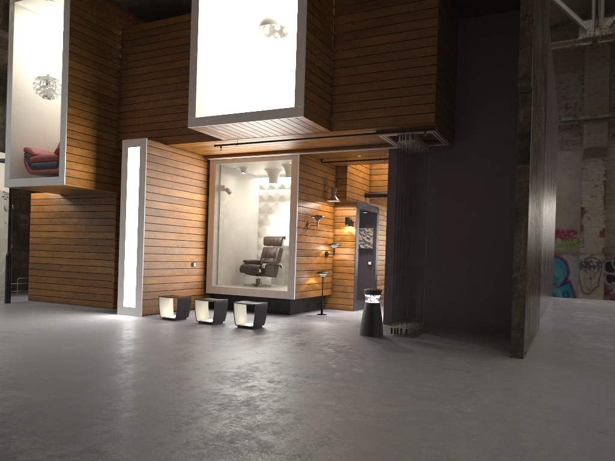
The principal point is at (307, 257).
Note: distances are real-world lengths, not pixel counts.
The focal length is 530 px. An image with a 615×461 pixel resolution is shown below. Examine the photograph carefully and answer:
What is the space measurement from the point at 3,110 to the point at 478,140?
1085 centimetres

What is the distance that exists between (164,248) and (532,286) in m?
6.18

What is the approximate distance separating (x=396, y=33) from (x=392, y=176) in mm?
2359

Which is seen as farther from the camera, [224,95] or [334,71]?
[224,95]

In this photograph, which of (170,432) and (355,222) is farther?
(355,222)

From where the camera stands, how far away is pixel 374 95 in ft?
25.7

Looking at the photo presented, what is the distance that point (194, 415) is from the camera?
3.78m

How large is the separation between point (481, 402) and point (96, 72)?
871 cm

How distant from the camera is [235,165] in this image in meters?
10.8

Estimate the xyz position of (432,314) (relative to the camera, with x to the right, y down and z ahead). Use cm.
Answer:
(207, 95, 884)

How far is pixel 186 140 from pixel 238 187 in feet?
7.20

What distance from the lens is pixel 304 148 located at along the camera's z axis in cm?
955

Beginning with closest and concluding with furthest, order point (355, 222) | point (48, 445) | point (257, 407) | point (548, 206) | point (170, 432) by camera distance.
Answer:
point (48, 445) < point (170, 432) < point (257, 407) < point (355, 222) < point (548, 206)

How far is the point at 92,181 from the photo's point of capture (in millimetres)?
9614

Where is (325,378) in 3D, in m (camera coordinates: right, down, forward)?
(0.17, 1.15, 5.04)

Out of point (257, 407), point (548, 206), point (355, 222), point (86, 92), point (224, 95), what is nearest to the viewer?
point (257, 407)

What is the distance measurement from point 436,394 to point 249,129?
17.1 ft

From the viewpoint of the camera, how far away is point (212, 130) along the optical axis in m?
8.36

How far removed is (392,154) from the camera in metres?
9.17

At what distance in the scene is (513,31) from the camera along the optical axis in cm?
831

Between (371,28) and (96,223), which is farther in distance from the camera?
(96,223)

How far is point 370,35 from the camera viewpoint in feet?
25.8

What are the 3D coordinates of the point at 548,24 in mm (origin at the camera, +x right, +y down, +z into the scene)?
(4088, -3938, 9018)
